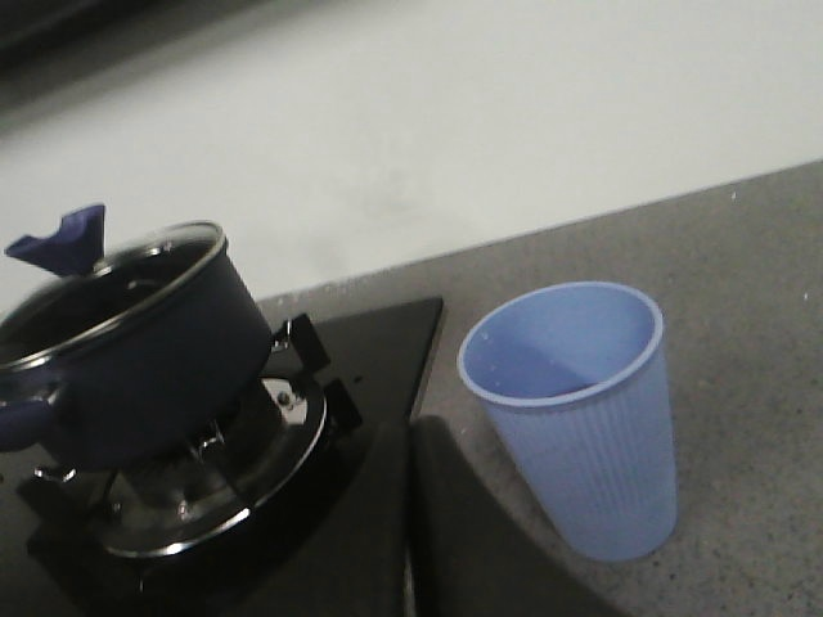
Physically, the pale-blue ribbed cup is about 11.8 centimeters in length.
Side to side, the width of the pale-blue ribbed cup is about 6.7 centimeters.
The estimated depth of the pale-blue ribbed cup from the camera is 30.2 centimeters.
